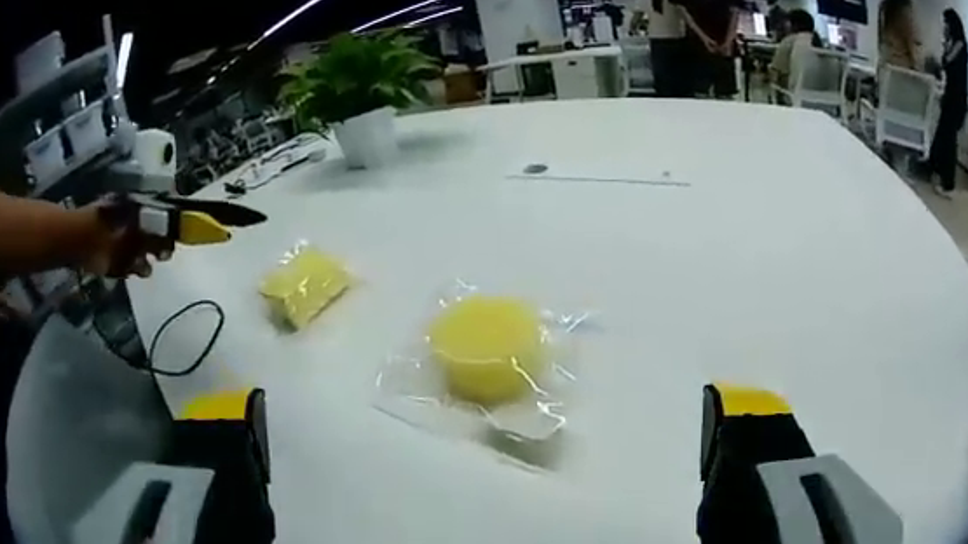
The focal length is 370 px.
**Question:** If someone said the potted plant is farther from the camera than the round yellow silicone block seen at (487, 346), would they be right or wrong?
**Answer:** right

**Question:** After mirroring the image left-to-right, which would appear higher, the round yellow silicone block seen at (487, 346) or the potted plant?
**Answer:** the potted plant

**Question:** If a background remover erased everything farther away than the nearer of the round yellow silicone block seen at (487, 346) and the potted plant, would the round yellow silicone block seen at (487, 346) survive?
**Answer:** yes

